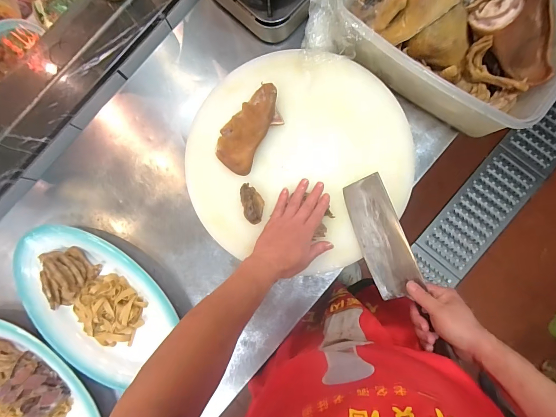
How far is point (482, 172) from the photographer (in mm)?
1382

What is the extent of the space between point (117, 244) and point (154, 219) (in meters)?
0.09

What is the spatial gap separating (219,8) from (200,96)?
0.20 metres

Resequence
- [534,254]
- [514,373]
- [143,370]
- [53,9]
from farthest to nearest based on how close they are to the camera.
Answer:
[534,254] > [53,9] > [514,373] > [143,370]

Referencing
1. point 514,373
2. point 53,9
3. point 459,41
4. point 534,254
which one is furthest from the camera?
point 534,254

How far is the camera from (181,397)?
32.3 centimetres

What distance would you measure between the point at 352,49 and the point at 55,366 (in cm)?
82.9

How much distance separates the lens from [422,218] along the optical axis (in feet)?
4.43

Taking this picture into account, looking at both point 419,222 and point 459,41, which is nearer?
point 459,41

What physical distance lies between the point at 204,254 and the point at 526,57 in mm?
688

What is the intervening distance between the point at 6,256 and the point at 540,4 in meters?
1.12

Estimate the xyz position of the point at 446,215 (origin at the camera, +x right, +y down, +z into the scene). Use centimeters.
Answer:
(74.8, 3.3, 136.3)

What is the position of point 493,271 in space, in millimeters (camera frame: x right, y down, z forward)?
(935, 273, 1326)

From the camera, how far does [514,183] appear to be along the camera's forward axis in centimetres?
136.6

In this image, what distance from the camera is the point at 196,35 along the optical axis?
2.167ft

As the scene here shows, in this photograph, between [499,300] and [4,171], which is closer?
[4,171]

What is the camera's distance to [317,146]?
55.9cm

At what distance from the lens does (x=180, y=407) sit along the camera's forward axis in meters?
0.32

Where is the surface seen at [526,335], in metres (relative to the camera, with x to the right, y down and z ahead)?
(1.053, 0.539, 1.295)

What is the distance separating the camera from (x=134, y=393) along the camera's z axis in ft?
1.02

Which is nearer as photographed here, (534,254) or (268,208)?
(268,208)

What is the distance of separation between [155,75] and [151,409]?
0.62 meters

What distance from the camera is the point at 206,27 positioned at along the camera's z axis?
25.92 inches
